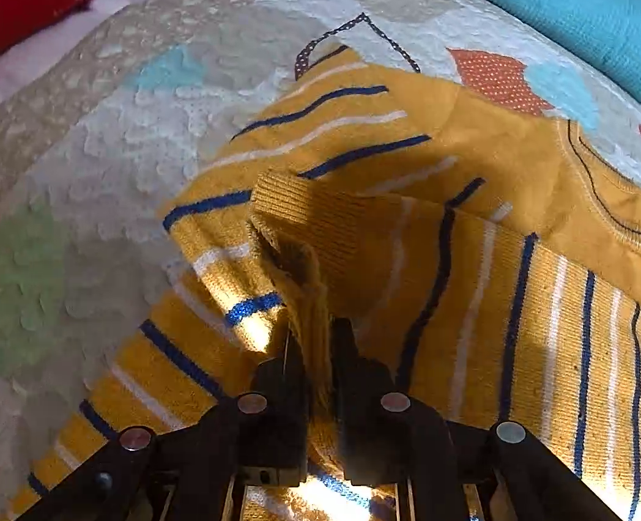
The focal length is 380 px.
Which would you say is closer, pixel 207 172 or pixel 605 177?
pixel 207 172

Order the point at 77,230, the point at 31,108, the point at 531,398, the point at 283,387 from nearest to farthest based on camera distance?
the point at 283,387 → the point at 531,398 → the point at 77,230 → the point at 31,108

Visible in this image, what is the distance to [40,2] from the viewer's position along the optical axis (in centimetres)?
20.8

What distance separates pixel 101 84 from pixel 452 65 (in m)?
0.260

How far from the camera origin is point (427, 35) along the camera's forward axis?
0.271m

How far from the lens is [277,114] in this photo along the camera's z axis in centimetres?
17.3

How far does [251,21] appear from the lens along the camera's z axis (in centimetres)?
24.8

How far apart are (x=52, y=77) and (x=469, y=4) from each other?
0.398m

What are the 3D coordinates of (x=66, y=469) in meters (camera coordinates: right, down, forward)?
(-0.091, 0.079, 0.099)

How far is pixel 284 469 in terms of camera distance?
70mm

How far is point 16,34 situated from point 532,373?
0.455m

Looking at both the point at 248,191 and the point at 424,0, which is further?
the point at 424,0

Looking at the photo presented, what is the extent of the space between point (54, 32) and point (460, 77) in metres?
0.365

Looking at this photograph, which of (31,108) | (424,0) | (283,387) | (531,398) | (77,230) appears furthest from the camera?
(424,0)

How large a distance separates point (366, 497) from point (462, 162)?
158mm

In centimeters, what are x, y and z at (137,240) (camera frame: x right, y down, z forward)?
(-8.1, -0.8, 15.4)

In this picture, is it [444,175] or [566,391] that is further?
[444,175]

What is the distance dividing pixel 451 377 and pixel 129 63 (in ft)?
0.863

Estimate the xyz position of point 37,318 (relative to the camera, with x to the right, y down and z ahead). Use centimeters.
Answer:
(-12.2, 2.8, 12.8)

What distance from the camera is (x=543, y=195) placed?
178mm

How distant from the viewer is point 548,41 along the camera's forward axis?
11.89 inches

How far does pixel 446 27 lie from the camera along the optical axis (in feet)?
0.917

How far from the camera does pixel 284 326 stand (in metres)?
0.116
